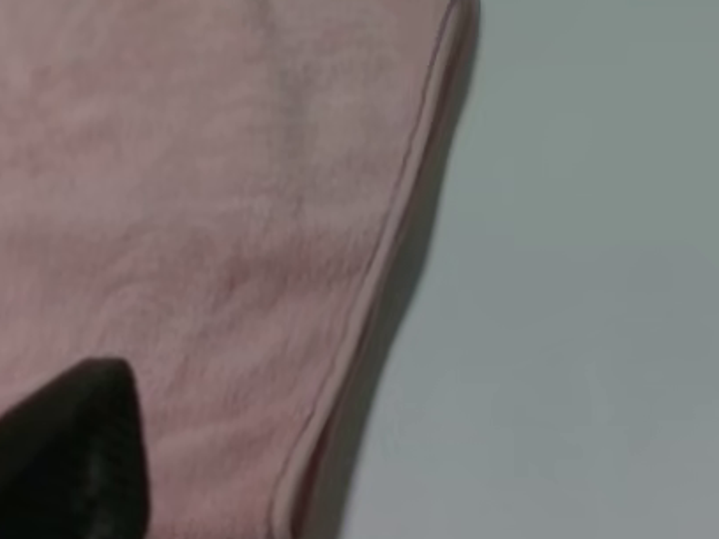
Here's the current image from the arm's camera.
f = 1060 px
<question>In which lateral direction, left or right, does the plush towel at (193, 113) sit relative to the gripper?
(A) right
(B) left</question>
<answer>B</answer>
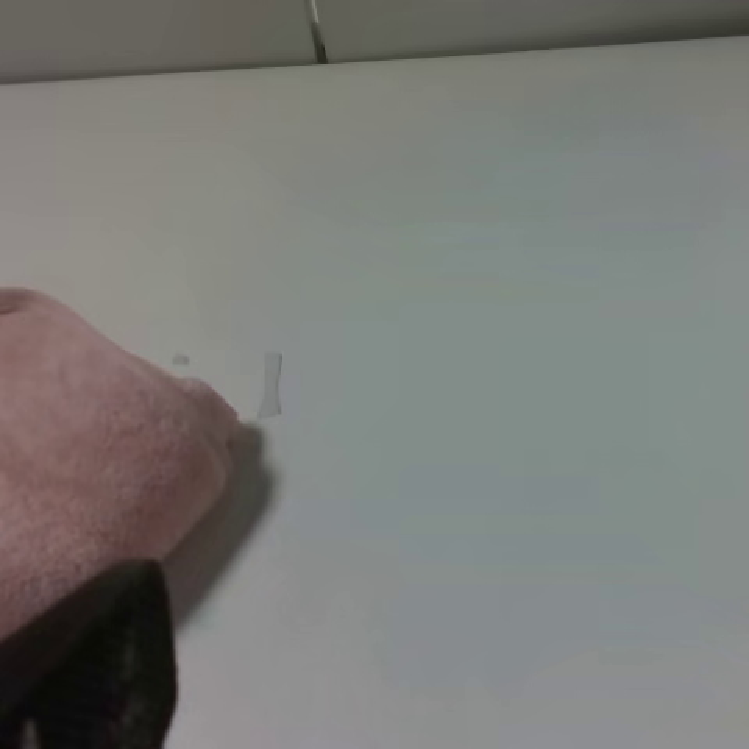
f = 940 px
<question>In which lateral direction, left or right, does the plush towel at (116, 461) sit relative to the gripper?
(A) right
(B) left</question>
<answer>B</answer>
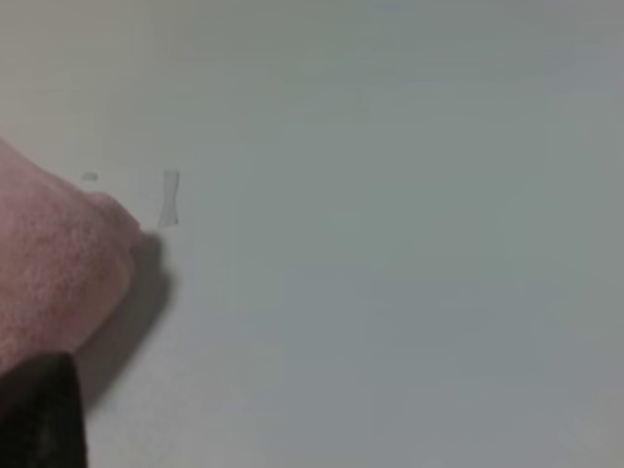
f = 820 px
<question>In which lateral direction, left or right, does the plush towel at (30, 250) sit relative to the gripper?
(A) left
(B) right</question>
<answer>A</answer>
